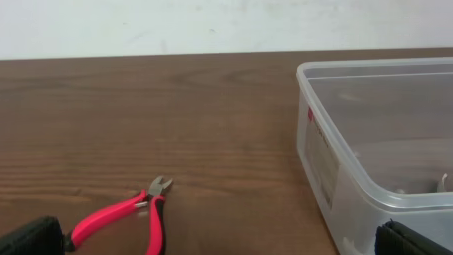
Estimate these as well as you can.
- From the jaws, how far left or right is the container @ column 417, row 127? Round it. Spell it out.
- Twenty-four centimetres right.
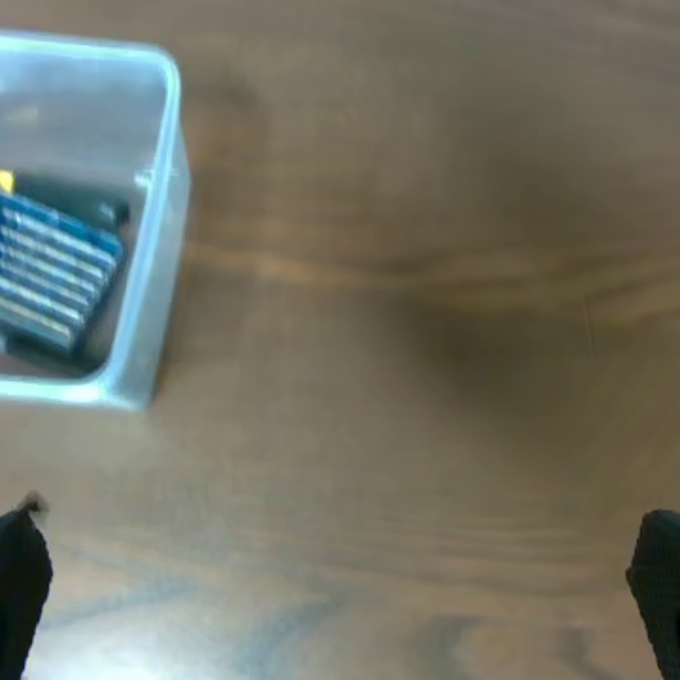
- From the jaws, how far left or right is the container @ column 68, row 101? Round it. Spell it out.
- Fifteen centimetres left.
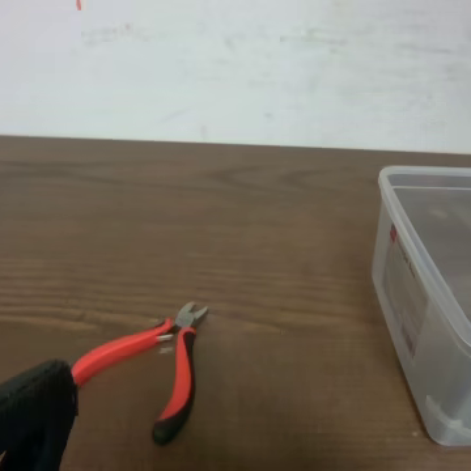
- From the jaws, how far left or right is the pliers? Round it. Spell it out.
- Eleven centimetres left.
